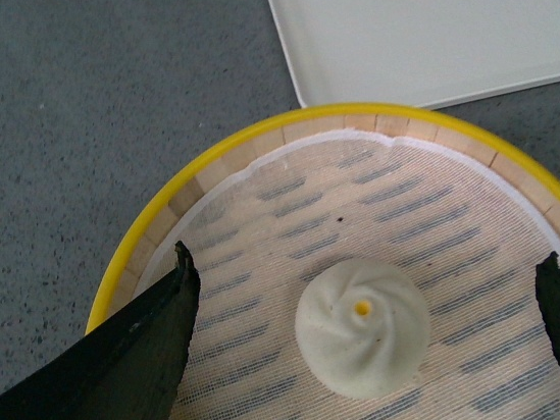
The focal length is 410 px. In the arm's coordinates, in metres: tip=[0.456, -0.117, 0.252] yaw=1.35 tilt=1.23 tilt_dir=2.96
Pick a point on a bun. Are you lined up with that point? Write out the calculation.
Bun: pixel (362, 325)
Where the gripper would land if lowered straight down: (362, 364)
Gap right in the picture: about 0.000 m
Gap up in the picture: about 0.013 m
Picture right, in the arm's axes = (cos(yaw), sin(yaw)) = (cos(1.35), sin(1.35)) = (0.219, 0.976)
Picture up, in the arm's axes = (-sin(yaw), cos(yaw)) = (-0.976, 0.219)
Move = gap right * picture right + gap up * picture up = 0.000 * (0.219, 0.976) + 0.013 * (-0.976, 0.219) = (-0.013, 0.003) m
New position = tip + move = (0.456, -0.117) + (-0.013, 0.003) = (0.443, -0.114) m
Distance to move = sqrt((-0.013)^2 + 0.003^2) = 0.013 m
Lined up (within 0.02 m)? 0.013 < 0.02, so yes
